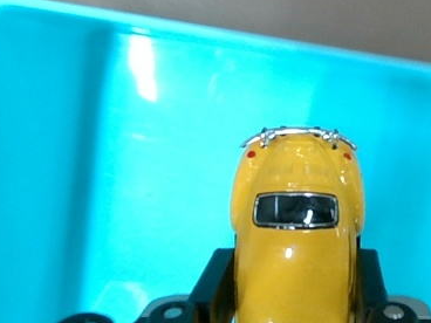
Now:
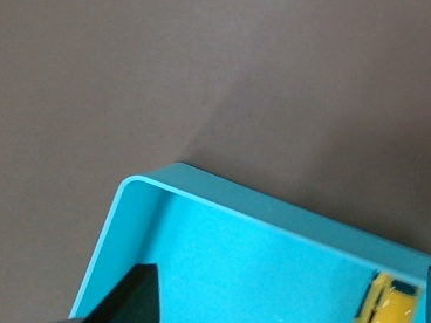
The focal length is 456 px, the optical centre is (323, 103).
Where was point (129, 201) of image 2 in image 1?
out of view
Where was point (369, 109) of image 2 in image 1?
out of view
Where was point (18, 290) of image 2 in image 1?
out of view
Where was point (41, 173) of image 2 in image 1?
out of view
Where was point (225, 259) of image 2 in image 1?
[204, 144]
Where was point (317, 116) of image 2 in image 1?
out of view
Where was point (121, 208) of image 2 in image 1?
out of view
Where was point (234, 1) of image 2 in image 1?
out of view
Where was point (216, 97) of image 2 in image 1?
out of view
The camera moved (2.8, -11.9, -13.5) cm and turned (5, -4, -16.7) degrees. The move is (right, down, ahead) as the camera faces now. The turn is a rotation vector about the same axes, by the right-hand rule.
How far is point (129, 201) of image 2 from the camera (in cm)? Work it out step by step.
Same point in image 1: out of view, so can't triangulate
Estimated depth: about 34.3 cm
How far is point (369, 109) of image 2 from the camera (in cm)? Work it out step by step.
Same point in image 1: out of view, so can't triangulate
Estimated depth: about 43.7 cm
